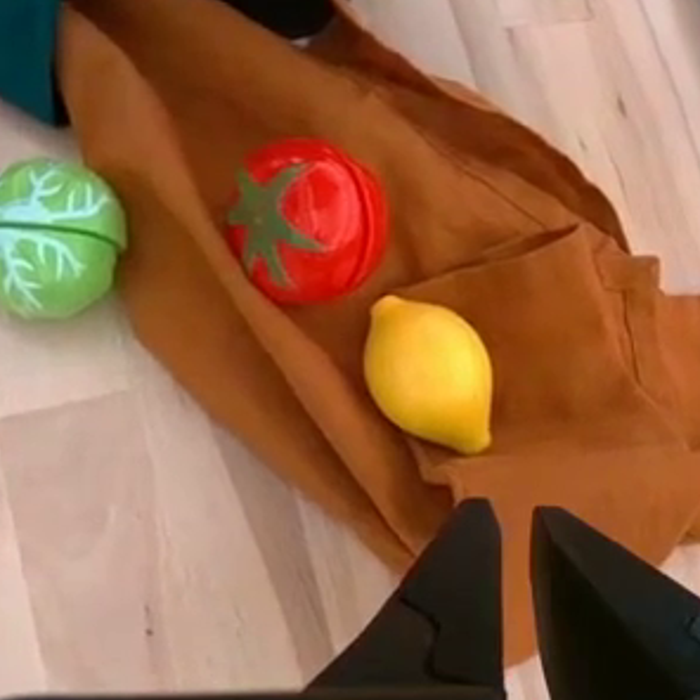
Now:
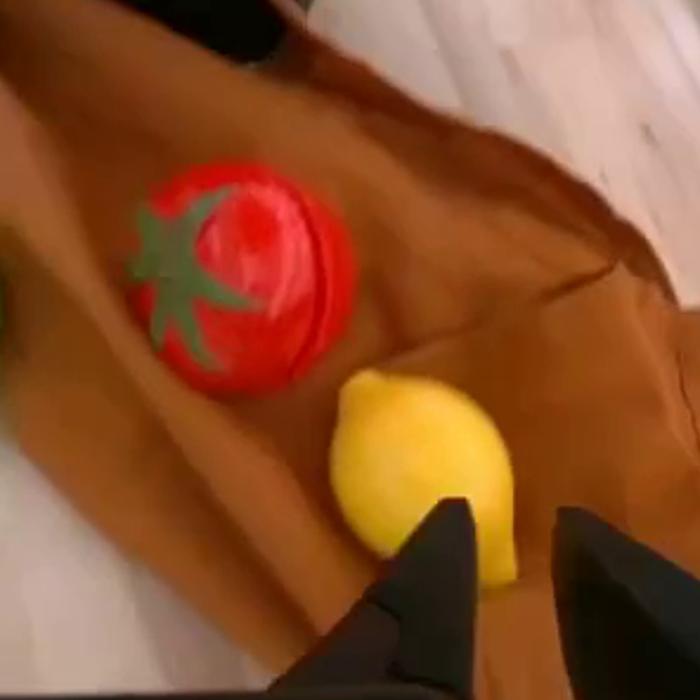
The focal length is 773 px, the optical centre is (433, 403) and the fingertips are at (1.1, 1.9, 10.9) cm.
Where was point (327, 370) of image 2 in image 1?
[363, 289]
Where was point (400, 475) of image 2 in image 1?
[414, 374]
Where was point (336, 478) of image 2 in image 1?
[368, 370]
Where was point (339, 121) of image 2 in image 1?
[378, 98]
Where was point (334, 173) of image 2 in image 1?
[372, 140]
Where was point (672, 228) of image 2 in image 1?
[630, 180]
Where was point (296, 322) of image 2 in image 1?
[347, 259]
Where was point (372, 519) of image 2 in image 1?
[392, 400]
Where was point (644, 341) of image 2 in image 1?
[597, 283]
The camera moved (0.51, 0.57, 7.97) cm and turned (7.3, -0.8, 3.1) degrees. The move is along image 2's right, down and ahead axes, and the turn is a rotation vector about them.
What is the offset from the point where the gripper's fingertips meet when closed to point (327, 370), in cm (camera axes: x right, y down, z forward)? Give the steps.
Match in image 1: (363, 289)
Lens distortion: small
Without the rotation = (363, 289) rotated by (-7.3, 0.8, -3.1) degrees = (371, 392)
Shift in x = 371 - 327 = 44 px
Pixels from centre = 371 - 433 = -62 px
Depth = (focal length × move right - pixels from centre × move ahead) / shift = (773 × 0.51 - (-62) × 7.97) / 44 = (394.23 - (-494.14)) / 44 = 888.37 / 44 = 20.2 cm
Right of the camera = (x - centre x) × depth / focal length = (327 - 433) × 20.2 / 773 = -2.8 cm
Down from the camera = (y - centre y) × depth / focal length = (370 - 403) × 20.2 / 773 = -0.9 cm
From the fingertips = (right, down, depth) - fingertips = (-2.8, -0.9, 20.2) - (1.1, 1.9, 10.9) = (-3.9, -2.8, 9.3) cm
Between the fingers? no
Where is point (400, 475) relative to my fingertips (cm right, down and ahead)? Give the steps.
Match in image 1: (414, 374)
Lens distortion: small
Without the rotation = (414, 374) rotated by (-7.3, 0.8, -3.1) degrees = (426, 473)
Shift in x = 426 - 400 = 26 px
Pixels from centre = 426 - 433 = -7 px
Depth = (focal length × move right - pixels from centre × move ahead) / shift = (773 × 0.51 - (-7) × 7.97) / 26 = (394.23 - (-55.79)) / 26 = 450.02 / 26 = 17.3 cm
Right of the camera = (x - centre x) × depth / focal length = (400 - 433) × 17.3 / 773 = -0.7 cm
Down from the camera = (y - centre y) × depth / focal length = (475 - 403) × 17.3 / 773 = 1.6 cm
From the fingertips = (right, down, depth) - fingertips = (-0.7, 1.6, 17.3) - (1.1, 1.9, 10.9) = (-1.8, -0.3, 6.4) cm
Between the fingers? no
